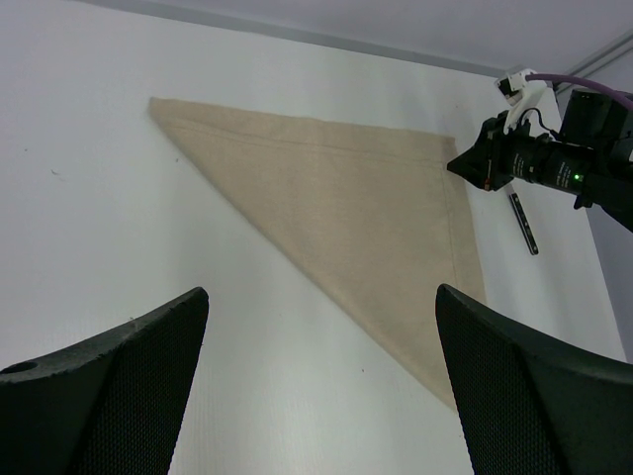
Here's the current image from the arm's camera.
How far must the fingertips go to be at the tan cloth napkin seen at column 361, row 205? Reply in plain English. It's 42.9 cm.
